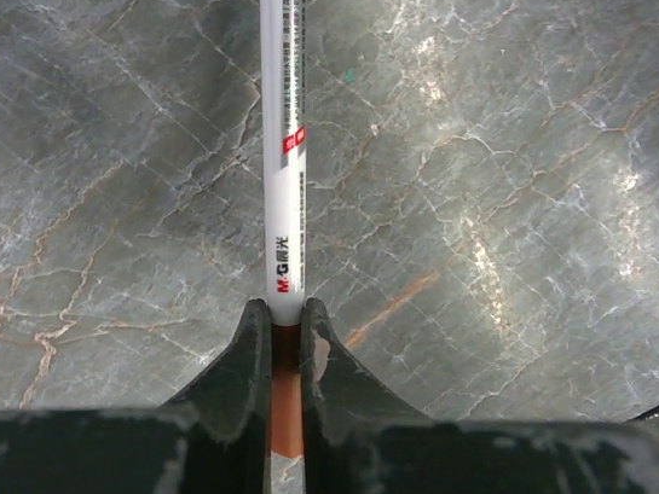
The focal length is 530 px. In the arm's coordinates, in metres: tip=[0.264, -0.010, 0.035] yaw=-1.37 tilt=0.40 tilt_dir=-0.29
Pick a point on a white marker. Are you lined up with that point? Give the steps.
White marker: at (289, 232)
Spot straight below the gripper: (272, 260)
Offset right in the image ≈ 0.000 m
Offset up in the image ≈ 0.029 m
Image right, in the arm's axes = (cos(yaw), sin(yaw)) = (cos(-1.37), sin(-1.37)) = (0.199, -0.980)
Image up, in the arm's axes = (-sin(yaw), cos(yaw)) = (0.980, 0.199)
Move = offset right × image right + offset up × image up = 0.000 × (0.199, -0.980) + 0.029 × (0.980, 0.199) = (0.028, 0.006) m
Target = tip + move = (0.264, -0.010) + (0.028, 0.006) = (0.292, -0.004) m
Distance to move = √(0.028² + 0.006²) = 0.029 m
Lined up (within 0.02 m)? 0.029 ≥ 0.02, so no
